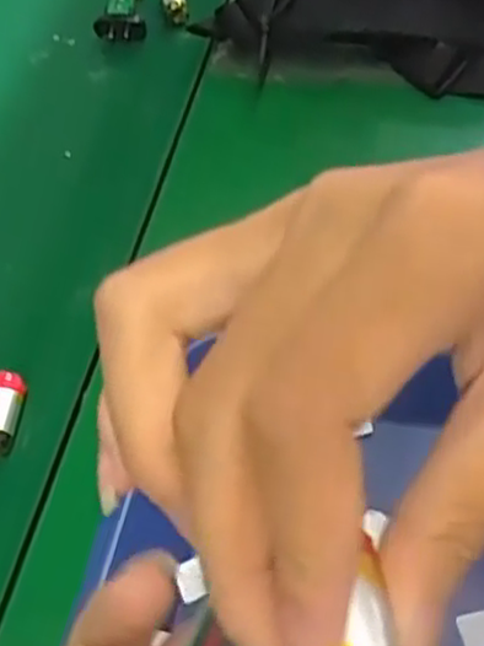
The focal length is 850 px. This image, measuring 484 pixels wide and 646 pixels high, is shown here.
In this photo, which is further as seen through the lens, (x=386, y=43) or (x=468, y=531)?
(x=386, y=43)

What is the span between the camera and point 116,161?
1.646ft

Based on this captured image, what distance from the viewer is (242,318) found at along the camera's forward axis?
0.515ft

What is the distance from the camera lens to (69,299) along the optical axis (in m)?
0.457

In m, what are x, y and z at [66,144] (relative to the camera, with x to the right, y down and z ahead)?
(-0.105, -0.108, 0.514)

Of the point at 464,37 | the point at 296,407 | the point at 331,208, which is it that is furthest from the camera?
the point at 464,37

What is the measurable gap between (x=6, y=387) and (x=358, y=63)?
0.275m

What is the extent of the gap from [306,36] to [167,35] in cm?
10.2

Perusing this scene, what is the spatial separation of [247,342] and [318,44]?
1.293 feet

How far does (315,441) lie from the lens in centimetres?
13.2

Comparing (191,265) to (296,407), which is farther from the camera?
(191,265)

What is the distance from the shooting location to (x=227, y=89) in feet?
1.738

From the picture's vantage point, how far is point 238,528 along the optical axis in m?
0.148

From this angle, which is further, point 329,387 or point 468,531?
point 468,531

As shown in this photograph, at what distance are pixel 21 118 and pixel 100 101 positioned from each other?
0.049 meters

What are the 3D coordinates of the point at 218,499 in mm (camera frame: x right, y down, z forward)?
(-4, 30, 147)

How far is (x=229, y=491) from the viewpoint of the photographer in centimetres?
14.7

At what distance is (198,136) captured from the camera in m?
0.545

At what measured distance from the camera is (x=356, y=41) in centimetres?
50.0

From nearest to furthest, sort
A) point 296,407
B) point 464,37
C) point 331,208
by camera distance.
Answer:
1. point 296,407
2. point 331,208
3. point 464,37

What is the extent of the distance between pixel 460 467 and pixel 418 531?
0.015 meters

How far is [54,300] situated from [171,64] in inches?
7.25

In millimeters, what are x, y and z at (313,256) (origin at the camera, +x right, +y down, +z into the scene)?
(13, -12, 152)
